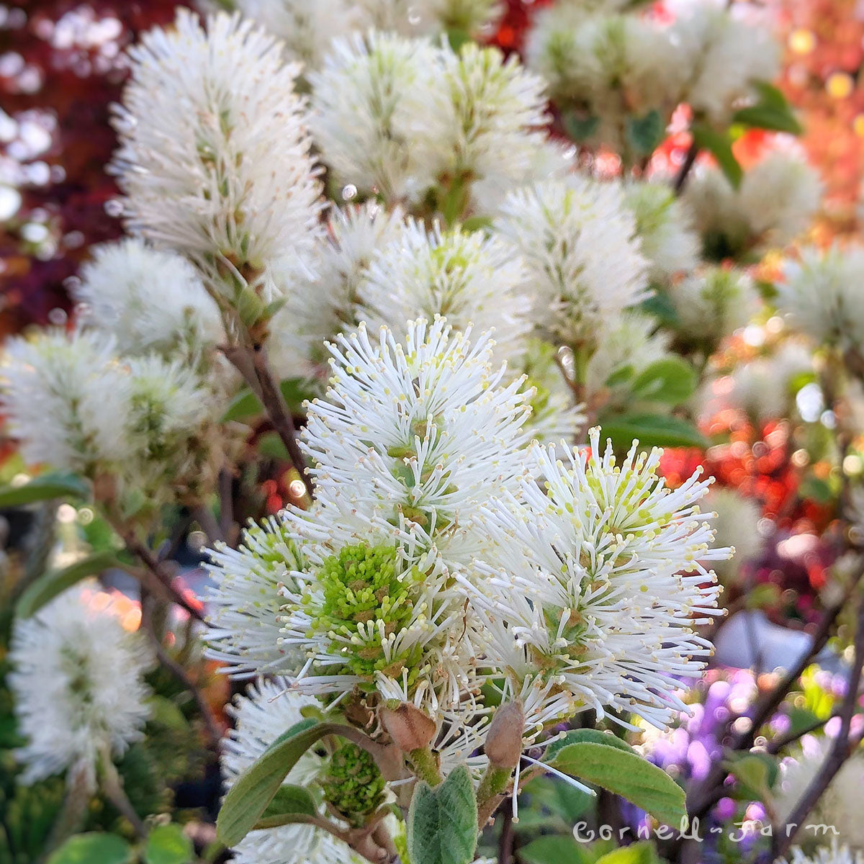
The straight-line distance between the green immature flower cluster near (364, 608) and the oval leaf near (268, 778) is 3.0 centimeters.
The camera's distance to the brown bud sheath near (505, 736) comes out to 15.8 centimeters.
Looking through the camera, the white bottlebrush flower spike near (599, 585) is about 15.8 centimeters away.
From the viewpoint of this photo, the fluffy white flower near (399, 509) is 16.4 centimeters away.
